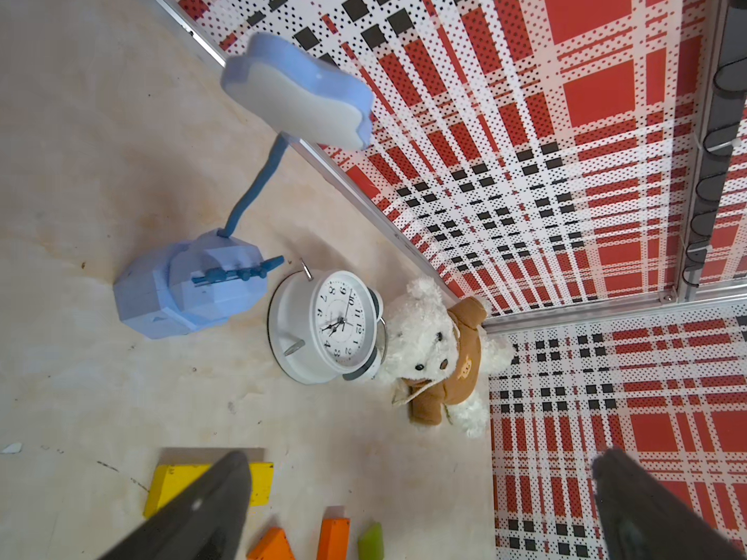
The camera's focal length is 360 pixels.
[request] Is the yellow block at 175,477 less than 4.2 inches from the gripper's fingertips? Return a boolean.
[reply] false
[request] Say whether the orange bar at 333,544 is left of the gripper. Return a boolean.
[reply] true
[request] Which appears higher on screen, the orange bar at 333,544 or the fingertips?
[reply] the fingertips
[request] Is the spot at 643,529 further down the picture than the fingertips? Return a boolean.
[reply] true
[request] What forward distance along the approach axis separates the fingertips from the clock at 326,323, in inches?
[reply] 9.2
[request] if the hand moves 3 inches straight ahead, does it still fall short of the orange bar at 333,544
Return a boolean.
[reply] true
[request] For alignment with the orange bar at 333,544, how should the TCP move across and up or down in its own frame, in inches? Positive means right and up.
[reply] [-3.4, -11.7]
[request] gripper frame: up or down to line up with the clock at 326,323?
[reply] down
